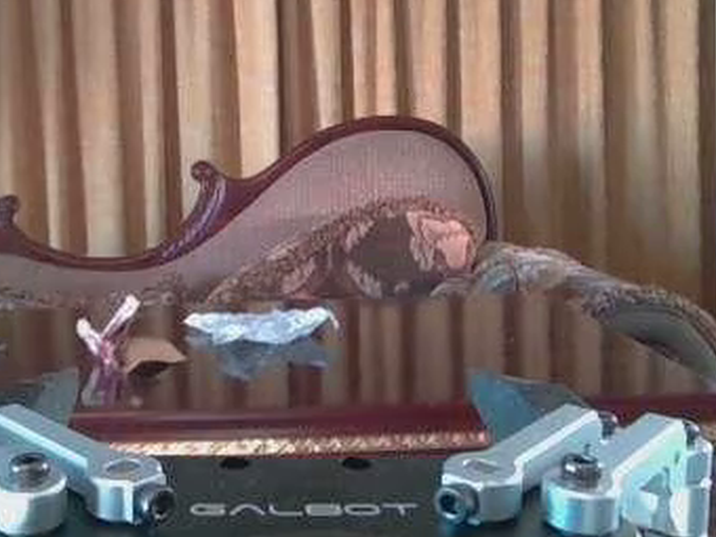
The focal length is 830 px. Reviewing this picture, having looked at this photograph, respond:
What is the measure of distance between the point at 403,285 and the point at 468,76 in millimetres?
1130

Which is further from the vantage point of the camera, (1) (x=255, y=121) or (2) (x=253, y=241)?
(1) (x=255, y=121)

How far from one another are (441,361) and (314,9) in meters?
2.160

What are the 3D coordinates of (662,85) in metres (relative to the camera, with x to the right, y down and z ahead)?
(1.053, -0.648, 3.012)

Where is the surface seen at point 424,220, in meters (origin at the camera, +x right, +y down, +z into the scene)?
(0.160, -0.124, 2.106)

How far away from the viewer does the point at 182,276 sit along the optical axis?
220.5 cm

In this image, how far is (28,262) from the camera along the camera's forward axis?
7.263ft

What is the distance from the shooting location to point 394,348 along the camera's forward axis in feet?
3.033

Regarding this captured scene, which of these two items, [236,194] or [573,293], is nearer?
[573,293]

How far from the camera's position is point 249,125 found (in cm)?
277.2

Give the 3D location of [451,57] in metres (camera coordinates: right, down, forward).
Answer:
(0.324, -0.740, 2.908)

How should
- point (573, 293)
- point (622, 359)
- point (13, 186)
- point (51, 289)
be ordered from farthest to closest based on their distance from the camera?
1. point (13, 186)
2. point (51, 289)
3. point (573, 293)
4. point (622, 359)

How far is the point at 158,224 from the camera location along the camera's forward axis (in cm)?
280.1

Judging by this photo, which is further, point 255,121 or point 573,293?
point 255,121

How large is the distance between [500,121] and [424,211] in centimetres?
97.7

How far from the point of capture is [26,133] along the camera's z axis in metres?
2.700

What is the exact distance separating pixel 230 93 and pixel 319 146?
63.8 cm

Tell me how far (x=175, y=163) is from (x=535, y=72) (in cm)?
129.1

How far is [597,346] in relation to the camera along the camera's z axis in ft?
3.053

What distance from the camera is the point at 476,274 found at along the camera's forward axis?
207.2cm

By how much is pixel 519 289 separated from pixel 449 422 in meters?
0.817

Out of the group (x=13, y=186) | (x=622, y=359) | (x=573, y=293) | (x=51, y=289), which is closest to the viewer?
(x=622, y=359)

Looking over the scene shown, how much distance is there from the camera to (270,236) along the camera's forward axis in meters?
2.243
